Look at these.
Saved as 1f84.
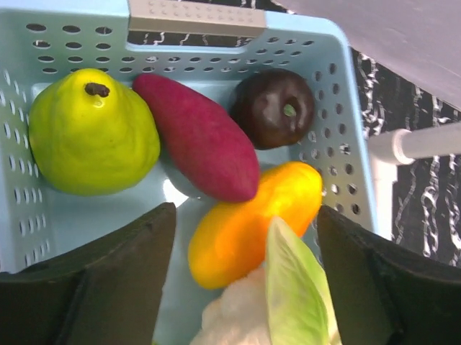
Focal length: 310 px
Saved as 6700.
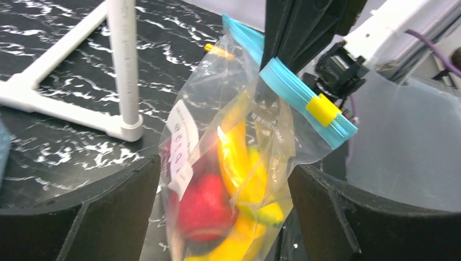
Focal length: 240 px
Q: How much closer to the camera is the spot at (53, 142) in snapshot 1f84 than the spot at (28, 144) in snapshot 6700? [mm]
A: 174 millimetres
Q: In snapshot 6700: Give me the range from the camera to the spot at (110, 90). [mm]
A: 427 millimetres
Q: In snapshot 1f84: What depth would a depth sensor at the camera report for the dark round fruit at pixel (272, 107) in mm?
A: 217 millimetres
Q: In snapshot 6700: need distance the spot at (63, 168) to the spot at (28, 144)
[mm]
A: 65 millimetres
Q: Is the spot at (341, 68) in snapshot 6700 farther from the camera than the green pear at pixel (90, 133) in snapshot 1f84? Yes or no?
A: yes
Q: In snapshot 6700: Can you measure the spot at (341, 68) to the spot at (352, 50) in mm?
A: 36 millimetres
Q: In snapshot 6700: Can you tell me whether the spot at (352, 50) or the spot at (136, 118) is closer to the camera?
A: the spot at (136, 118)
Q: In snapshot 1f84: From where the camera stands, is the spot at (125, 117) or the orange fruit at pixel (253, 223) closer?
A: the spot at (125, 117)
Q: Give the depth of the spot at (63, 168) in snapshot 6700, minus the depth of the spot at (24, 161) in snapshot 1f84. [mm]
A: 161 millimetres
